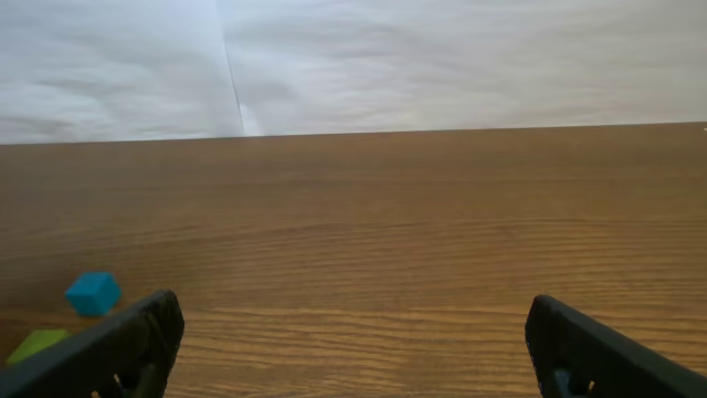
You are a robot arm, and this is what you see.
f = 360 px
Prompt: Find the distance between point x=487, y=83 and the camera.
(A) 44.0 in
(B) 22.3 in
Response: (B) 22.3 in

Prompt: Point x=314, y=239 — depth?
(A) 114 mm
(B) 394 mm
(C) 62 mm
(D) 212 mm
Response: (B) 394 mm

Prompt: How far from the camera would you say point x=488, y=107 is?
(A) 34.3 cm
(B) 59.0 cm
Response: (B) 59.0 cm

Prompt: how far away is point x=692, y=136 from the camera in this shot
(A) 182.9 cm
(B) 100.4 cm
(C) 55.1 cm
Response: (C) 55.1 cm

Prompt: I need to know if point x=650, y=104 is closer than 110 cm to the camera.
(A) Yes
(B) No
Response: (A) Yes

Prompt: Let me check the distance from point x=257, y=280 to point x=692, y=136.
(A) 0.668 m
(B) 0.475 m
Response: (A) 0.668 m

